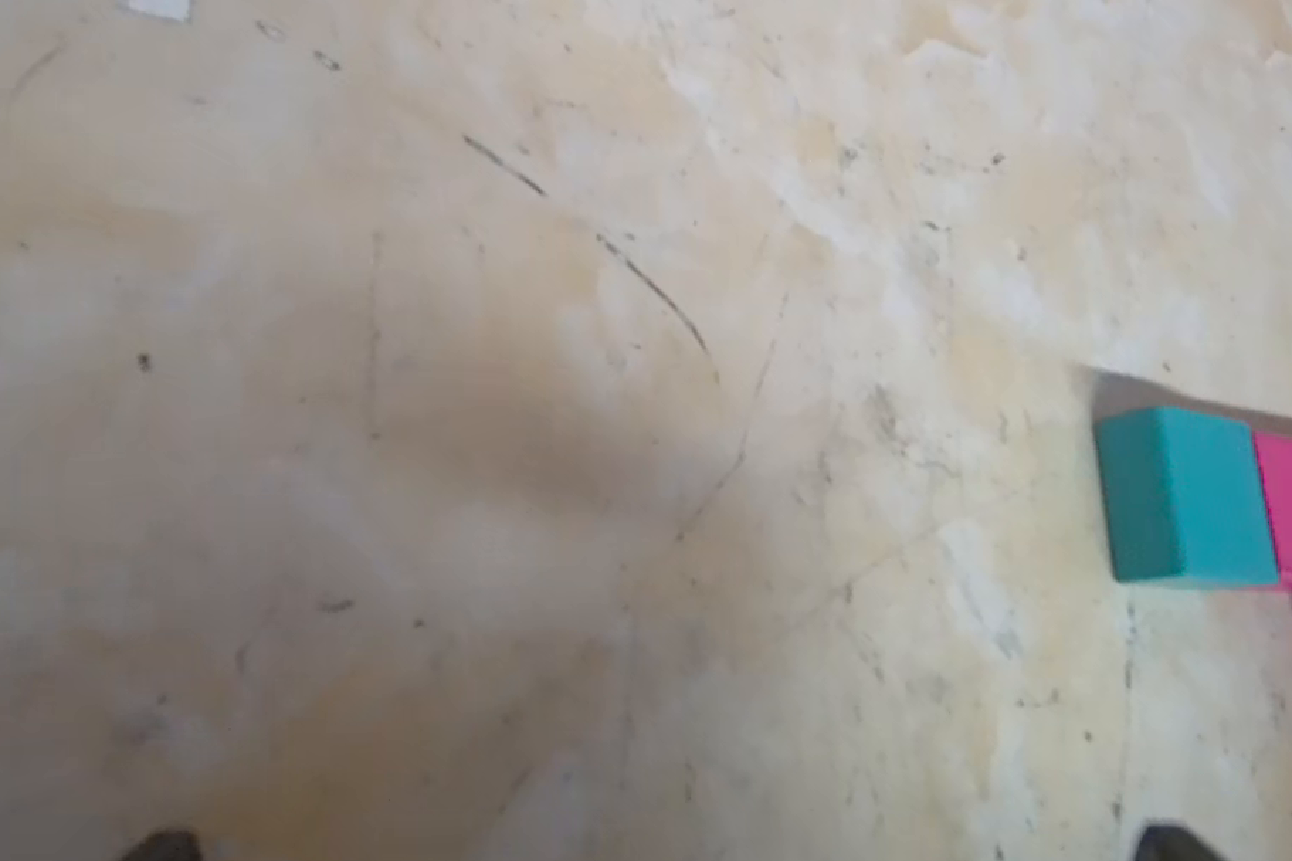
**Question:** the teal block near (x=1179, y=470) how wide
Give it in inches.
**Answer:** approximately 1.2 inches

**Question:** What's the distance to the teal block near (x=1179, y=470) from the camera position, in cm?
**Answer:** approximately 17.8 centimetres

